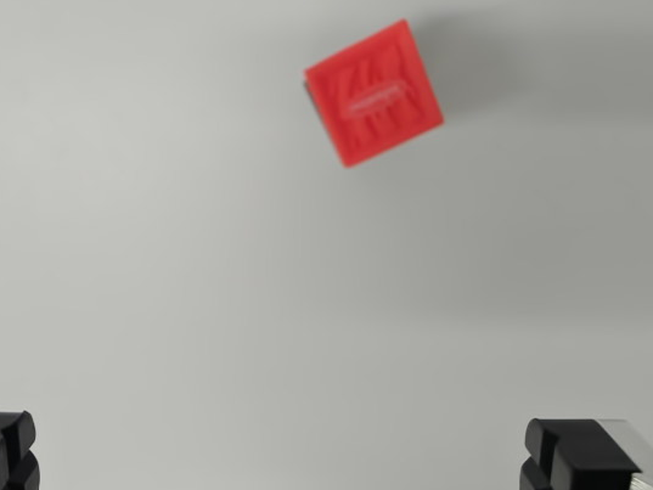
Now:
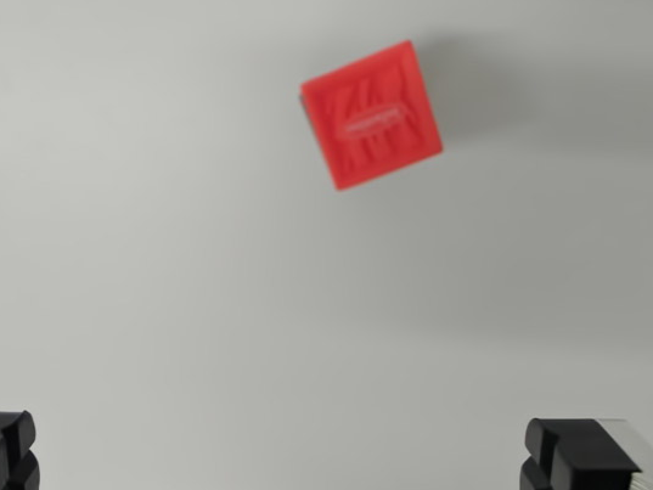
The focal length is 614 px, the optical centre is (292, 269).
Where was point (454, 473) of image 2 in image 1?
[476, 437]
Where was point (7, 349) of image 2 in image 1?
[42, 344]
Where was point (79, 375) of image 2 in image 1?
[111, 365]
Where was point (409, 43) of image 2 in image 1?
[404, 22]
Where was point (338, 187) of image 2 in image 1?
[345, 164]
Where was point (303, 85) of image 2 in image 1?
[306, 71]
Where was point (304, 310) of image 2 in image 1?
[321, 289]
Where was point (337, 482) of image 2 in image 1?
[363, 452]
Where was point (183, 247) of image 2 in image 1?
[201, 236]
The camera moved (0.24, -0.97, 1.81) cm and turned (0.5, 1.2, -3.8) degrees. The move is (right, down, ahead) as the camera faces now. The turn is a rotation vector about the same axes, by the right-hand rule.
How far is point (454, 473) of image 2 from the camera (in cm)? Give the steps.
Same point in image 1: (476, 437)
Lens distortion: small
Without the rotation = (476, 437) rotated by (-0.5, -1.2, 3.8) degrees = (451, 453)
Shift in y = 453 − 473 = -20 px
Pixels from centre = 453 − 269 = 184 px
Depth = (focal length × move down − pixels from centre × move ahead) ÷ shift = (614 × (-0.97) − 184 × 1.81) ÷ (-20) = (-595.58 − 333.04) ÷ (-20) = -928.62 ÷ (-20) = 46.4 cm
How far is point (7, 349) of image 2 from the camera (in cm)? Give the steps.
Same point in image 1: (42, 344)
Lens distortion: small
Without the rotation = (42, 344) rotated by (-0.5, -1.2, 3.8) degrees = (22, 333)
Shift in y = 333 − 349 = -16 px
Pixels from centre = 333 − 269 = 64 px
Depth = (focal length × move down − pixels from centre × move ahead) ÷ shift = (614 × (-0.97) − 64 × 1.81) ÷ (-16) = (-595.58 − 115.84) ÷ (-16) = -711.42 ÷ (-16) = 44.5 cm
